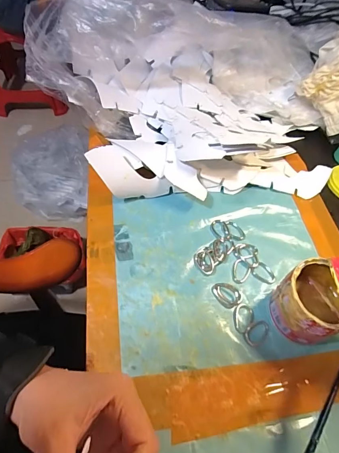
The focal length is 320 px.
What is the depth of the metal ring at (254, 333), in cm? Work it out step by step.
Endpoints: (255, 321), (255, 346)
True size ≈ 2.6 cm
Apparent size = 346 - 321 = 25 px
Distance = focal length × true size / apparent size = 320 × 2.6 / 25 = 33.3 cm
